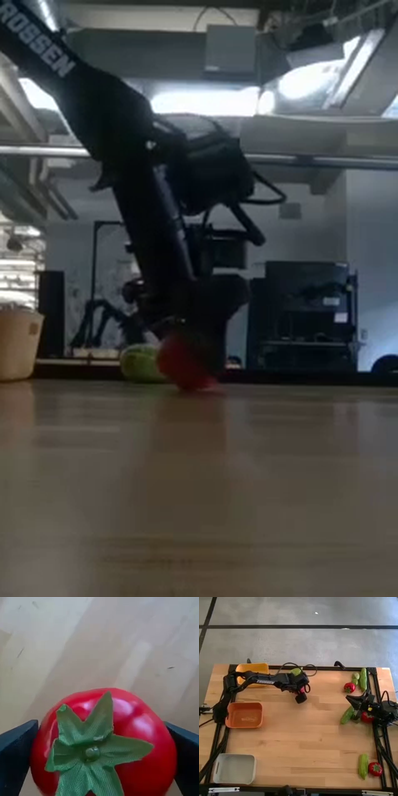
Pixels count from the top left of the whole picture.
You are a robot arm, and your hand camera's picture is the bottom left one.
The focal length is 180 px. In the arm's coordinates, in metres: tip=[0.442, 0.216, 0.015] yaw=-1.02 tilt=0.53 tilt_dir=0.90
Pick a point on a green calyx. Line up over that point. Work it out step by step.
Green calyx: pixel (92, 749)
Spot straight below the gripper: (98, 729)
Offset right in the picture ≈ 0.002 m
Offset up in the picture ≈ -0.007 m
Picture right, in the arm's axes = (cos(yaw), sin(yaw)) = (cos(-1.02), sin(-1.02)) = (0.523, -0.852)
Picture up, in the arm's axes = (-sin(yaw), cos(yaw)) = (0.852, 0.523)
Move = offset right × picture right + offset up × picture up = 0.002 × (0.523, -0.852) + (-0.007) × (0.852, 0.523) = (-0.005, -0.005) m
New position = tip + move = (0.442, 0.216) + (-0.005, -0.005) = (0.437, 0.211) m
Length of the move = √((-0.005)² + (-0.005)²) = 0.007 m
Lined up before moving (within 0.02 m)? 0.007 < 0.02, so yes
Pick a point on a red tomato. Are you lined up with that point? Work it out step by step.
Red tomato: pixel (103, 743)
Spot straight below the gripper: (98, 729)
Offset right in the picture ≈ 0.006 m
Offset up in the picture ≈ -0.005 m
Picture right, in the arm's axes = (cos(yaw), sin(yaw)) = (cos(-1.02), sin(-1.02)) = (0.523, -0.852)
Picture up, in the arm's axes = (-sin(yaw), cos(yaw)) = (0.852, 0.523)
Move = offset right × picture right + offset up × picture up = 0.006 × (0.523, -0.852) + (-0.005) × (0.852, 0.523) = (-0.001, -0.008) m
New position = tip + move = (0.442, 0.216) + (-0.001, -0.008) = (0.441, 0.208) m
Length of the move = √((-0.001)² + (-0.008)²) = 0.008 m
Lined up (within 0.02 m)? 0.008 < 0.02, so yes
